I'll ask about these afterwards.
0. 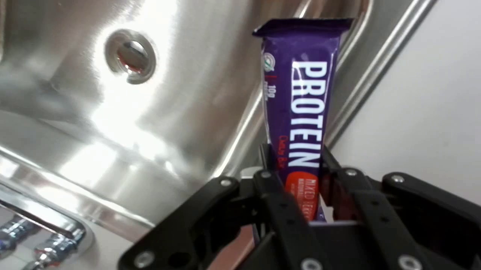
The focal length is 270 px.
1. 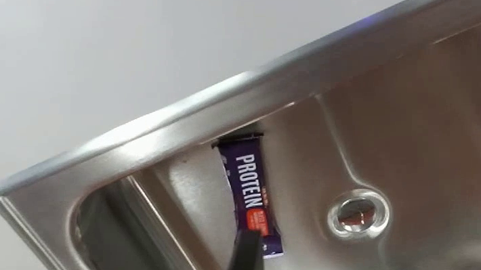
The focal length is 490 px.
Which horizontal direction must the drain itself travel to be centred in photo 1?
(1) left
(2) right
(1) left
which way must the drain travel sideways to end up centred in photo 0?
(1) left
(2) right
(2) right
